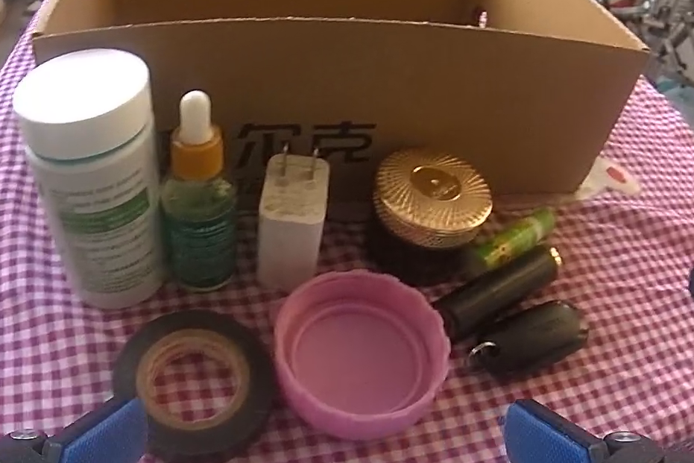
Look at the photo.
- If the arms must not cross, with one working from the image's left and the other from its right, which object goes to the right arm, the tape roll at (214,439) or the gold-lidded jar?
= the gold-lidded jar
- Which direction, left or right, would the tape roll need to go to end up on the other side of the gold-lidded jar as seen by the camera?
= right
- If you slide a card upward over the picture from the bottom, which of the tape roll or the dropper bottle at (197,200) disappears sooner?
= the tape roll
